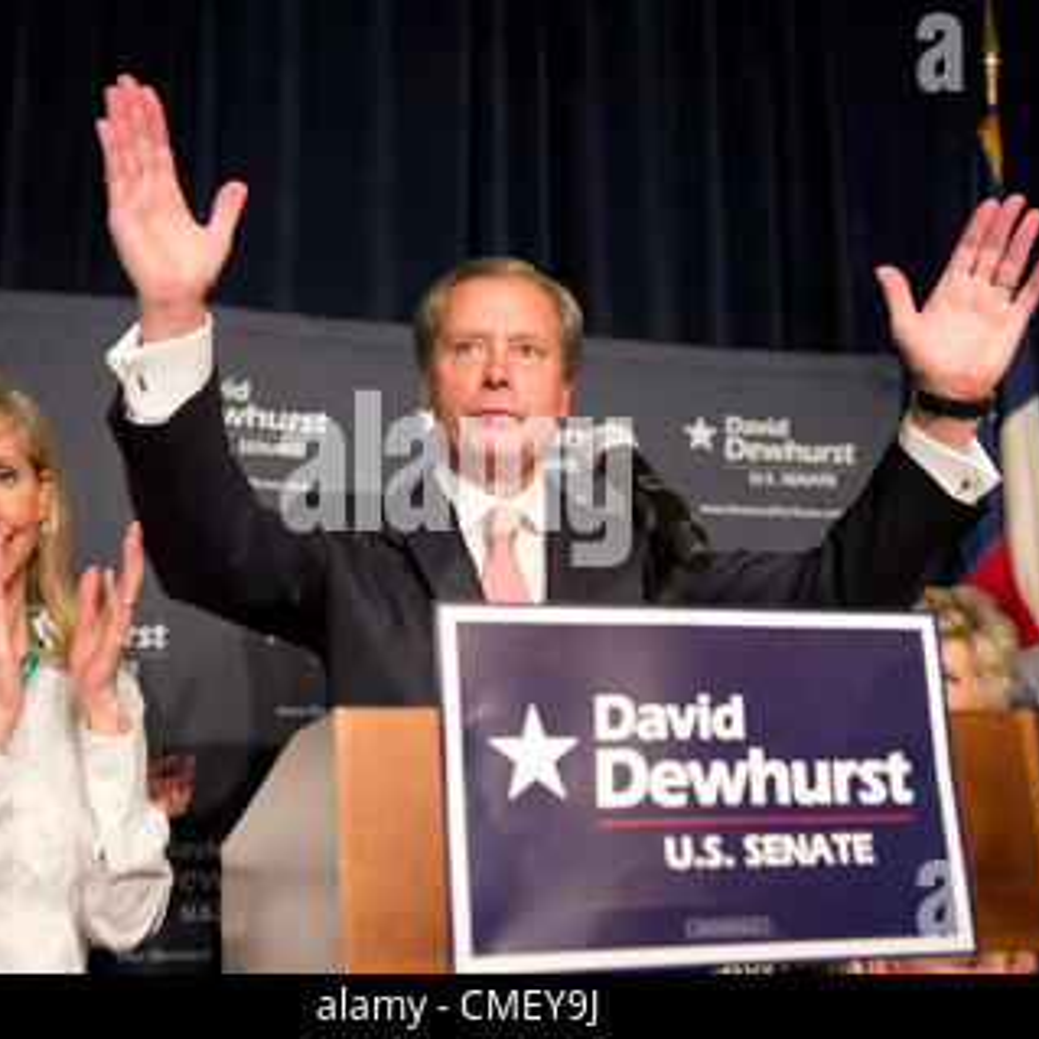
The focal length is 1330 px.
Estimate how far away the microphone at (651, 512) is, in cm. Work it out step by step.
Opposite edges: (616, 443), (677, 602)
Physical span across the line of sight ≈ 18.6 cm
Span in the image = √((677 - 616)² + (602 - 443)²) = 170 px
Distance = focal length × physical span / span in the image = 1330 × 18.6 / 170 = 145.5 cm
